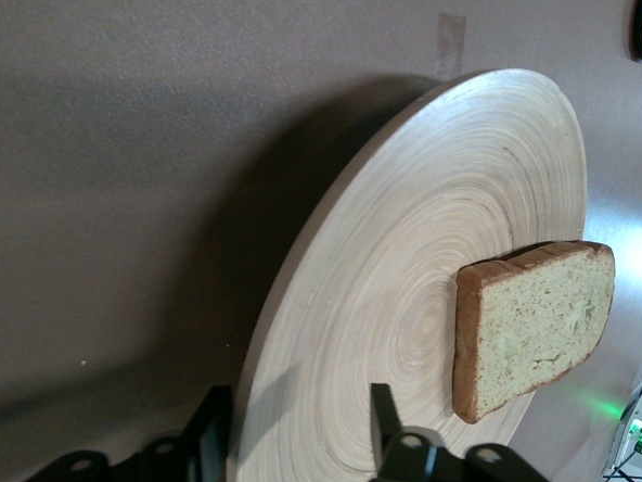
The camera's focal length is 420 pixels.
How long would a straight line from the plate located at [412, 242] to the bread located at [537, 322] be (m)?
0.135m
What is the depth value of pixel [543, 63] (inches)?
11.4in
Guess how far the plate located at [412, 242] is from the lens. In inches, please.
8.7in
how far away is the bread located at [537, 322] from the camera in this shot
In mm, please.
287mm
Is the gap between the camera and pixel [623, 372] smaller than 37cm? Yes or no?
no
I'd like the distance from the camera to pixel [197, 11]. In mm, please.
137mm
